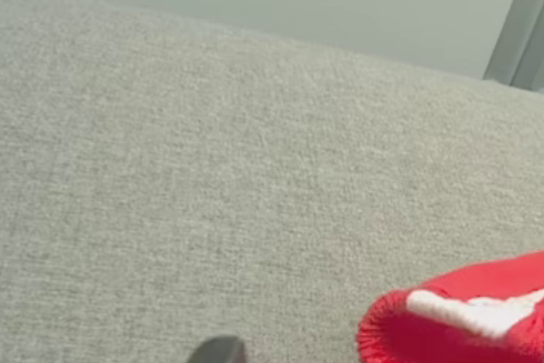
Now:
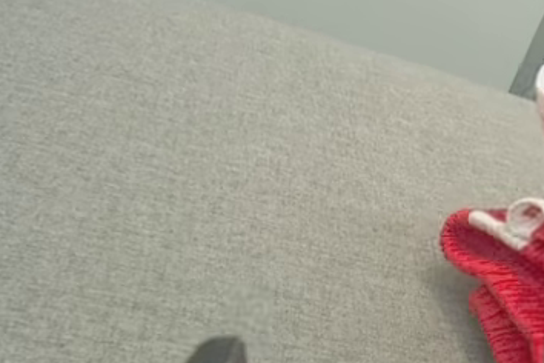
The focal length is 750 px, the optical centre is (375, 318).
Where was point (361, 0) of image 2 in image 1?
out of view
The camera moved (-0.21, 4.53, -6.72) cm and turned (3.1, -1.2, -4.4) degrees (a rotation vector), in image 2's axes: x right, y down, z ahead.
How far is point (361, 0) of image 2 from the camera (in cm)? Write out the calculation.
Same point in image 1: out of view, so can't triangulate
Depth by eye ≈ 71.3 cm
